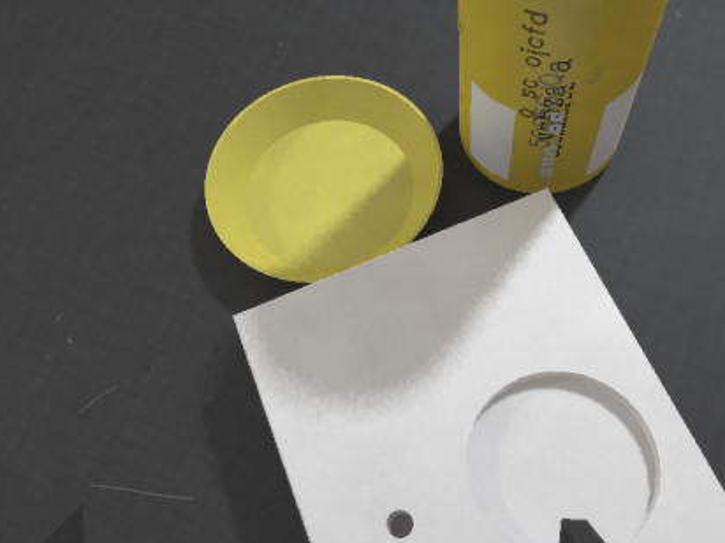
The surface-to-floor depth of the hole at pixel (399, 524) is 0.4 inches.
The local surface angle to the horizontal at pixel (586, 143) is 90 degrees.
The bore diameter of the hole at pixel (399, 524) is 0.3 inches.
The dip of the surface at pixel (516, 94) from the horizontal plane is 90 degrees.
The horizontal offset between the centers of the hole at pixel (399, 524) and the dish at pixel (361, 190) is 4.5 inches.
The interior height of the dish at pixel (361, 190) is 0.5 inches.
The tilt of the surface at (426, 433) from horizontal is 0 degrees.
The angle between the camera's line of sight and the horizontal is 64 degrees.
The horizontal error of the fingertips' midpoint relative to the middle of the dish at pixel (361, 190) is 4.8 inches.
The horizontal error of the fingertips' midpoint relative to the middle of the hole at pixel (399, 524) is 0.6 inches.
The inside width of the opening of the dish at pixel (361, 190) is 3.0 inches.
